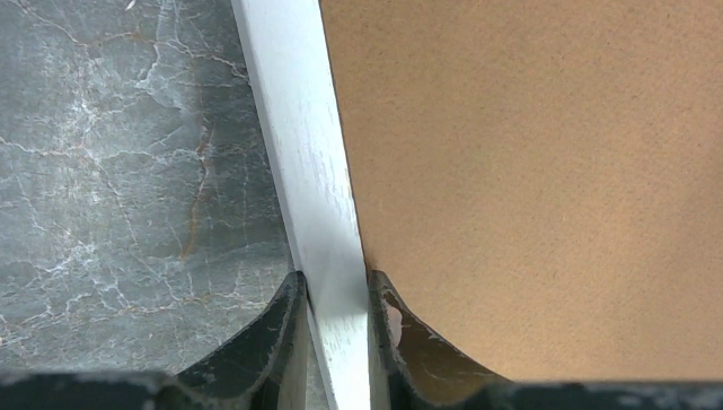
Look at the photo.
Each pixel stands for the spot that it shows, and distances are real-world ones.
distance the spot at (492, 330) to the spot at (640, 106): 9 centimetres
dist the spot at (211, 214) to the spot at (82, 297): 5 centimetres
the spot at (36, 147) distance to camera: 13 centimetres
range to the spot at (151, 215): 14 centimetres
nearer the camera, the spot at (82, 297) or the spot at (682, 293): the spot at (82, 297)
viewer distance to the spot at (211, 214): 15 centimetres
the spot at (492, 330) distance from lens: 18 centimetres
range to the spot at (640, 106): 16 centimetres
